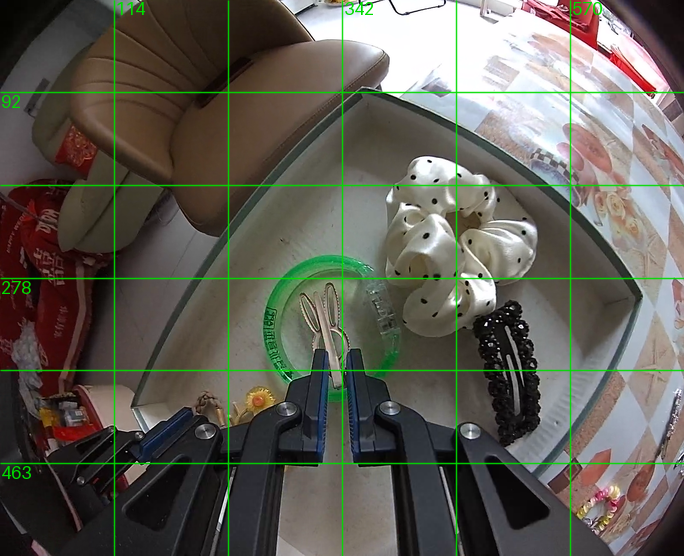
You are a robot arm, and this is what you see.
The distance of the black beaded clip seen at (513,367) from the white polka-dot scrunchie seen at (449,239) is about 3 inches.
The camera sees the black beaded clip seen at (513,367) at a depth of 4 inches.
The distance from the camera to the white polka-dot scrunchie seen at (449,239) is 3 inches.
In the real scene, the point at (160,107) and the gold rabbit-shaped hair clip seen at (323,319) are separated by 27 inches, point to point.
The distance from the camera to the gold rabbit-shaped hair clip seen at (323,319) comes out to 6 inches.
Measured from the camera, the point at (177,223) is 40 inches away.
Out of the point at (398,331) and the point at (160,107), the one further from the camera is the point at (160,107).
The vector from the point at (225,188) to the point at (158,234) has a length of 38 inches.
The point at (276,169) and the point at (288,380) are 5 inches apart.
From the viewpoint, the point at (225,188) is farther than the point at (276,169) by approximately 9 inches.
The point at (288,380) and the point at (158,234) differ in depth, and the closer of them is the point at (288,380).
